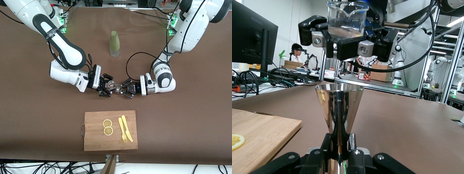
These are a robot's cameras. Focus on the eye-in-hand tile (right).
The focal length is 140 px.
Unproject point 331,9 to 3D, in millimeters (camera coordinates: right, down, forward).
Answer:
(-24, -109, 193)

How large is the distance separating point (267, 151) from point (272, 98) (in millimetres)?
401

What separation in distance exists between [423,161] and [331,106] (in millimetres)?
312

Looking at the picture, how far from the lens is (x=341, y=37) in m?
0.199

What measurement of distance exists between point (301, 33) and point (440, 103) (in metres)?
1.438

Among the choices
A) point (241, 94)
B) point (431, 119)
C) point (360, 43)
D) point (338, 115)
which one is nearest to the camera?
point (338, 115)

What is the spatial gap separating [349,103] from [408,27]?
0.236m

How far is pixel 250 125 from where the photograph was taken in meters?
0.309

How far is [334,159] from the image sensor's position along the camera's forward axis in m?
0.127

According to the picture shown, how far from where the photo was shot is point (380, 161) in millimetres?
104

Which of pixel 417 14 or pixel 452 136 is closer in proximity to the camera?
pixel 417 14

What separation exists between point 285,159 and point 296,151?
195 millimetres

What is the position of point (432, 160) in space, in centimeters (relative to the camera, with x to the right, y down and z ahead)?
(19.5, 17.0, 32.7)

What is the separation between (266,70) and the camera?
913mm

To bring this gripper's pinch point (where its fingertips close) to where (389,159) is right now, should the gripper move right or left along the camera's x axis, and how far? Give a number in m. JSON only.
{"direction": "right", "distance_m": 0.041}

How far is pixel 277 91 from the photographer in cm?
71.8

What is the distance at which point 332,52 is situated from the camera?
208mm

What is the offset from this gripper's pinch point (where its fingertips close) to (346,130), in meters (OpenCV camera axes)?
(0.007, -0.025, -0.040)

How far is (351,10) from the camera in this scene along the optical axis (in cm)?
18.9

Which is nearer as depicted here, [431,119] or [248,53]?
[431,119]

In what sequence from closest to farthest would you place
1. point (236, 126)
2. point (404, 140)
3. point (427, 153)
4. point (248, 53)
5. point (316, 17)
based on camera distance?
point (316, 17) < point (236, 126) < point (427, 153) < point (404, 140) < point (248, 53)

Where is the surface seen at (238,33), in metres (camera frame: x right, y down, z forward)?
(-0.609, -0.301, 0.765)

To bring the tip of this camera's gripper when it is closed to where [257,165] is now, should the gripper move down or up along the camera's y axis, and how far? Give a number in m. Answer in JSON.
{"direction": "down", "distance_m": 0.053}

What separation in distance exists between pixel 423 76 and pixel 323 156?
207.0cm

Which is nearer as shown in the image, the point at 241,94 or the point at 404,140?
the point at 404,140

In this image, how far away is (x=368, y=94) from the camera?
3.597 ft

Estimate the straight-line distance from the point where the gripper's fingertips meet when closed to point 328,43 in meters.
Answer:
0.135
